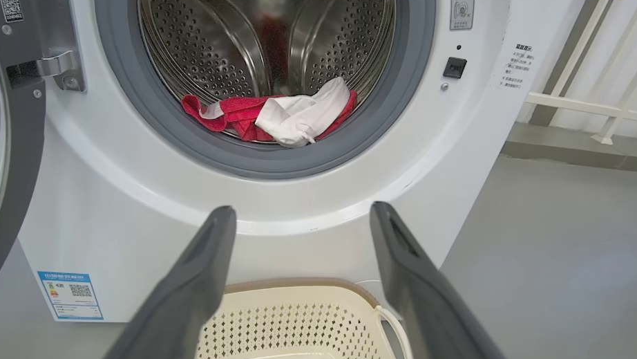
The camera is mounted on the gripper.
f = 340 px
| larger camera distance the cream basket at (231, 339) or the white washing machine at (479, 142) | the cream basket |
| the surface at (45, 294) depth (from camera) | 45.6 centimetres |
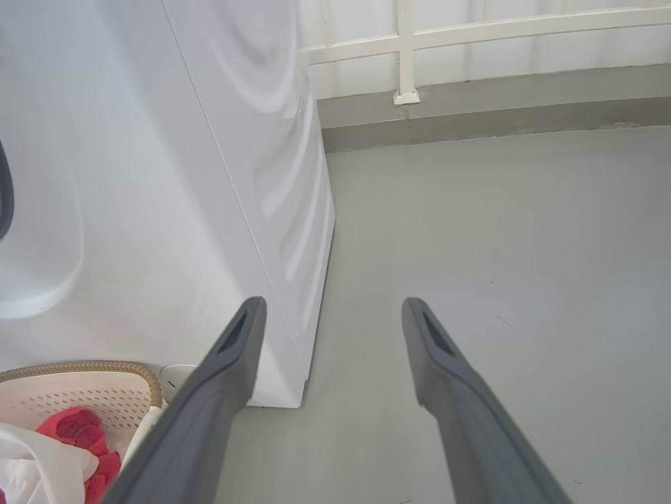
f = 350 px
| larger camera distance the surface at (184, 39) or the white panelled wall at (505, 49) | the white panelled wall at (505, 49) |
| the surface at (396, 43) depth (from camera) | 82.6 centimetres |
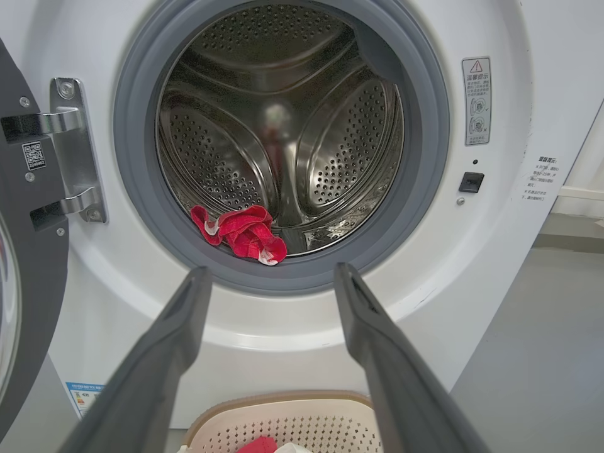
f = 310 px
| larger camera distance the surface at (155, 35) or the surface at (256, 307) | the surface at (256, 307) |
| the surface at (367, 224) depth (from camera) | 38.4 centimetres |
